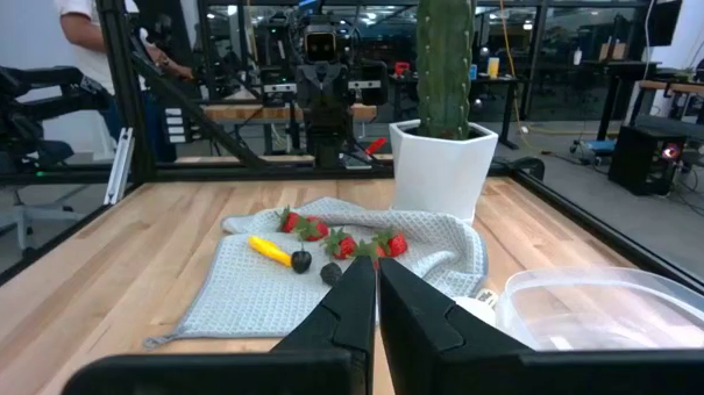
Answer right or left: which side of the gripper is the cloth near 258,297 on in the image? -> Left
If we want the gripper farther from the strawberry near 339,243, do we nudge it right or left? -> Right
